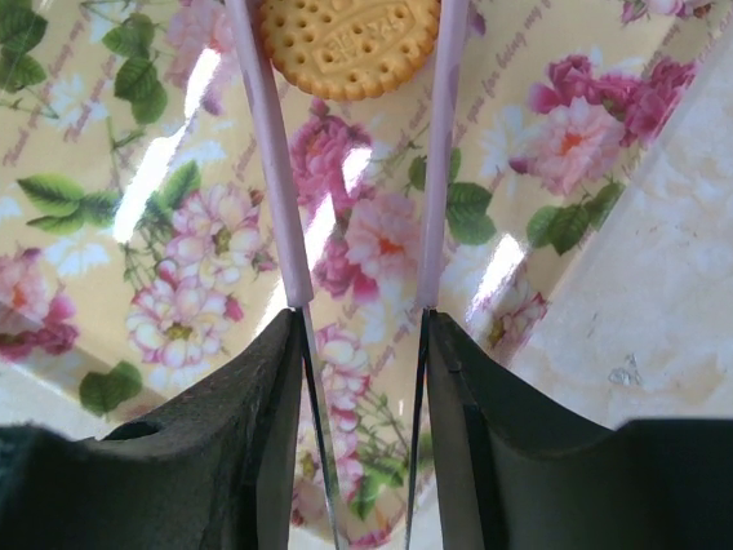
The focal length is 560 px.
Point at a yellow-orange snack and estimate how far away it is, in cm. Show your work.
Location: (350, 8)
Edge pixels: (261, 15), (438, 15)
Apparent span = 438 - 261 = 177 px
Actual span ≈ 4.5 cm
Distance from the camera = focal length * actual span / apparent span = 560 * 4.5 / 177 = 14.2 cm
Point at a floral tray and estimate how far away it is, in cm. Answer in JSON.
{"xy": [76, 230], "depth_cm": 20.2}
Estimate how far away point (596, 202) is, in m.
0.179
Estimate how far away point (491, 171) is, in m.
0.188
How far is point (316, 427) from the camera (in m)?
0.204
